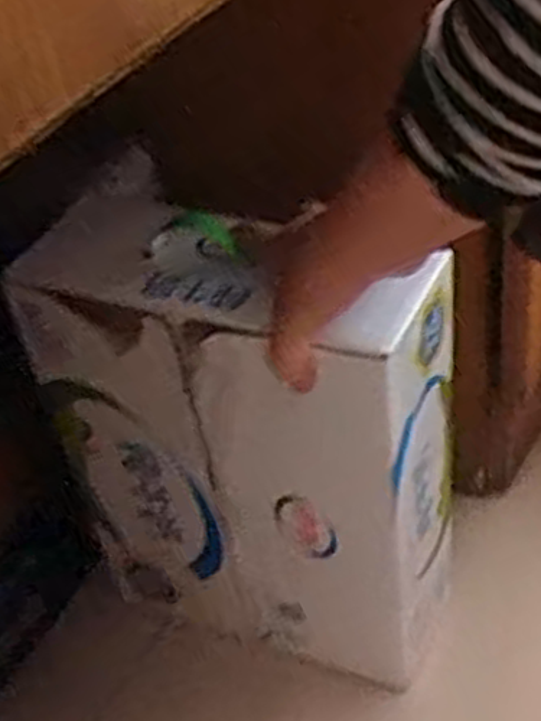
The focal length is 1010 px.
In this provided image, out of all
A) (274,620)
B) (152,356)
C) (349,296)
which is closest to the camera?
(349,296)

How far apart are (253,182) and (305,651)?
1.209ft

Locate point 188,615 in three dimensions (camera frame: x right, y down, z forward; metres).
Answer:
(-0.070, 0.214, 0.848)

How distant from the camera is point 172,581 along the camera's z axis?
0.84 m

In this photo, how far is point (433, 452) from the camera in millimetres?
697

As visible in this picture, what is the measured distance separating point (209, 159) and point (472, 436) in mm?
340

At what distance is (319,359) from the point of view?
587mm

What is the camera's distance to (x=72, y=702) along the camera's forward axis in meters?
0.83

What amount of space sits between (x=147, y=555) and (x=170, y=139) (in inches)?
13.61

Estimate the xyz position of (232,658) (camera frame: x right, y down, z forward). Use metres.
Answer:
(-0.032, 0.250, 0.839)

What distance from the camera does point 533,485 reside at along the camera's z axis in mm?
952

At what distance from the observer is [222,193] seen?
2.342ft

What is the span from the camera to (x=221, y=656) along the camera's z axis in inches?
33.09

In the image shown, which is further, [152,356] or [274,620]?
[274,620]

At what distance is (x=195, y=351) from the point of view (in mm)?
623

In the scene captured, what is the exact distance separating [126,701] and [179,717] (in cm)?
4.6

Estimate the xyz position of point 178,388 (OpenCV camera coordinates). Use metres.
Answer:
(-0.059, 0.018, 0.659)

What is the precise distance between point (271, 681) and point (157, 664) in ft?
0.32

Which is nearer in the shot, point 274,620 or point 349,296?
point 349,296

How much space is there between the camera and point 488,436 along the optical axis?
0.88 meters

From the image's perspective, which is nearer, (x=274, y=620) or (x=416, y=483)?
(x=416, y=483)

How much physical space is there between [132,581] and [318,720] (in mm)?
198

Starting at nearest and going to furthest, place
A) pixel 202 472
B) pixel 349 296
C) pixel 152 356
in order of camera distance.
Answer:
pixel 349 296, pixel 152 356, pixel 202 472
